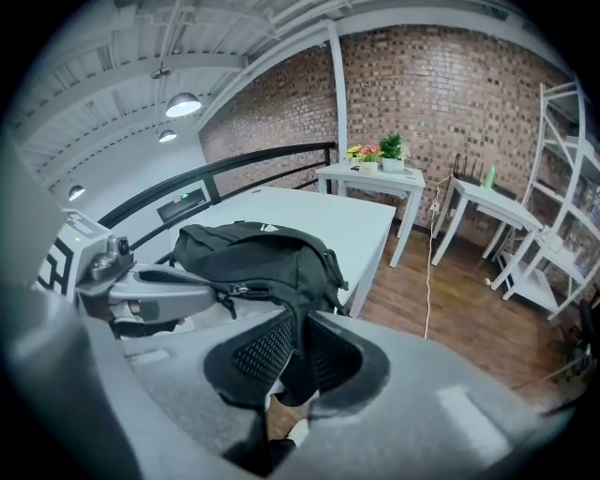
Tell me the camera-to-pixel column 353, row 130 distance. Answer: The camera sees pixel column 353, row 130 at a depth of 1.38 m.
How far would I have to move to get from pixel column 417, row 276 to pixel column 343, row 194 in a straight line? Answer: The straight-line distance between pixel column 417, row 276 and pixel column 343, row 194 is 1.20 m.
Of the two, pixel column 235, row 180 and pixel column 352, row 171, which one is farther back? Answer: Comparing pixel column 352, row 171 and pixel column 235, row 180, the more distant object is pixel column 235, row 180.
